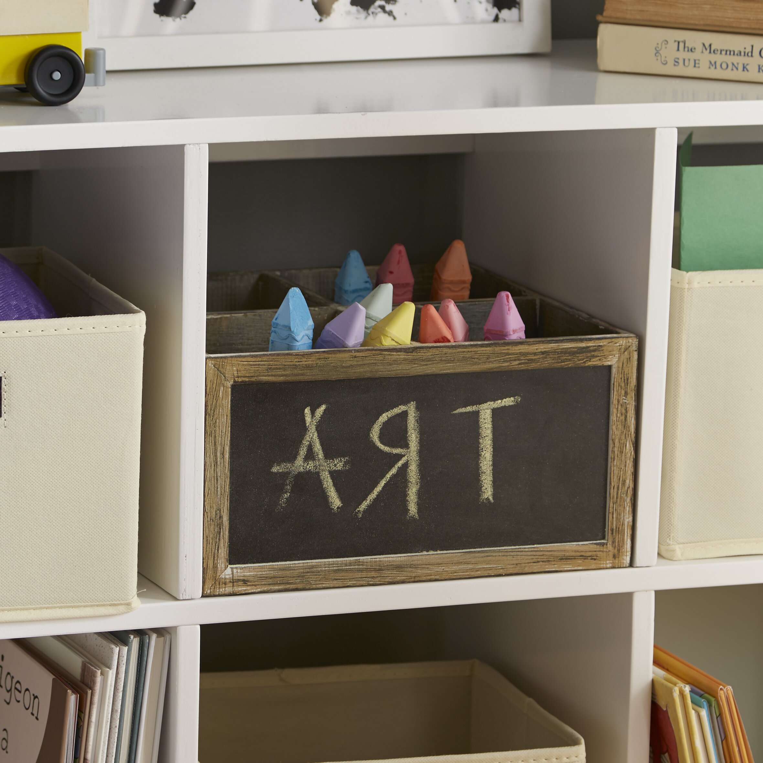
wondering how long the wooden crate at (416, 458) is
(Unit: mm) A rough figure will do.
Approx. 270 mm.
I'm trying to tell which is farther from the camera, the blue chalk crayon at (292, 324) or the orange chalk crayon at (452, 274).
The orange chalk crayon.
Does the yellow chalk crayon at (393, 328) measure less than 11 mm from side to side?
No.
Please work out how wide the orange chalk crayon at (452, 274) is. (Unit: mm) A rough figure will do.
Approx. 27 mm.
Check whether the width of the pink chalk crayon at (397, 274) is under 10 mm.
No.
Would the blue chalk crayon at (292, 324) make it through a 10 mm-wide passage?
No.
